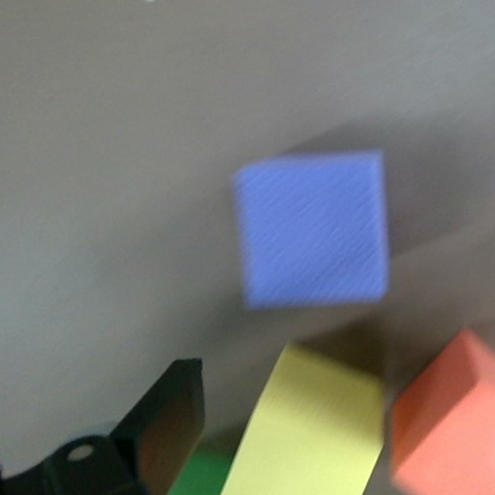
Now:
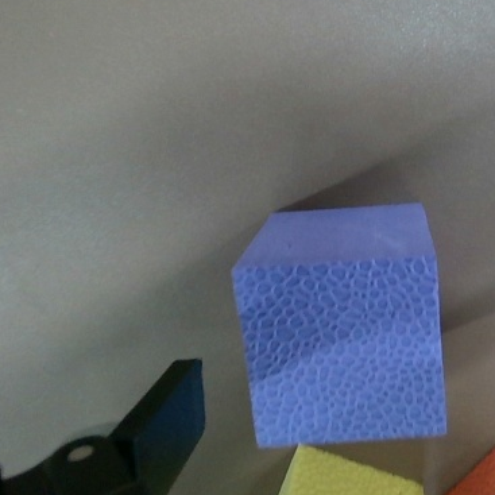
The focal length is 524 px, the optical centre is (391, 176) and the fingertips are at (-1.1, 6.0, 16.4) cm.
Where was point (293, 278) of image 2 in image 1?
[273, 180]
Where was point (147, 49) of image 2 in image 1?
[182, 38]
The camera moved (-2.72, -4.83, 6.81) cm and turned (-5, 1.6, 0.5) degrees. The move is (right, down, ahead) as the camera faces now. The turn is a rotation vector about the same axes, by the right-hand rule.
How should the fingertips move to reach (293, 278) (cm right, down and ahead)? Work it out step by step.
In image 1: (273, 180)
Lens distortion: small
With the camera's turn undone = (273, 180) rotated by (5, -1.6, -0.5) degrees = (257, 135)
Parallax in y = 135 - 278 = -143 px
Pixels from centre = 135 - 176 = -41 px
Depth = (focal length × move down - pixels from centre × move ahead) / parallax = (524 × (-4.83) - (-41) × 6.81) / (-143) = (-2530.92 - (-279.21)) / (-143) = -2251.71 / (-143) = 15.7 cm
Right of the camera = (x - centre x) × depth / focal length = (293 - 391) × 15.7 / 524 = -2.9 cm
Down from the camera = (y - centre y) × depth / focal length = (278 - 176) × 15.7 / 524 = 3.1 cm
From the fingertips = (right, down, depth) - fingertips = (-2.9, 3.1, 15.7) - (-1.1, 6.0, 16.4) = (-1.8, -2.9, -0.7) cm
Between the fingers? no
